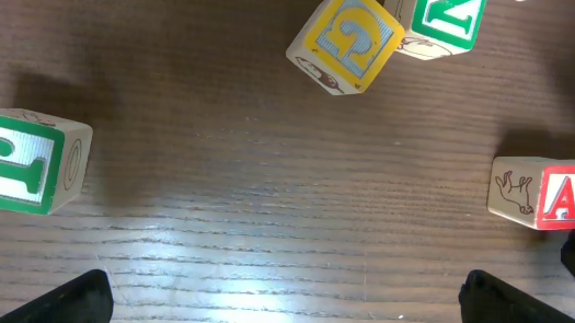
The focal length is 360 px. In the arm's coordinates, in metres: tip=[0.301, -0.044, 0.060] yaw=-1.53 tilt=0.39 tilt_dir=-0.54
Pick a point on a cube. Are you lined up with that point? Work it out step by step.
Cube: pixel (344, 44)
Spot straight below the gripper: (246, 218)
Gap right in the image ≈ 0.032 m
Gap up in the image ≈ 0.074 m
Image right, in the arm's axes = (cos(yaw), sin(yaw)) = (cos(-1.53), sin(-1.53)) = (0.041, -0.999)
Image up, in the arm's axes = (-sin(yaw), cos(yaw)) = (0.999, 0.041)
Move = gap right * image right + gap up * image up = 0.032 * (0.041, -0.999) + 0.074 * (0.999, 0.041) = (0.075, -0.029) m
Target = tip + move = (0.301, -0.044) + (0.075, -0.029) = (0.376, -0.073) m
Length of the move = sqrt(0.075^2 + (-0.029)^2) = 0.080 m
Lined up (within 0.02 m)? 0.080 >= 0.02, so no
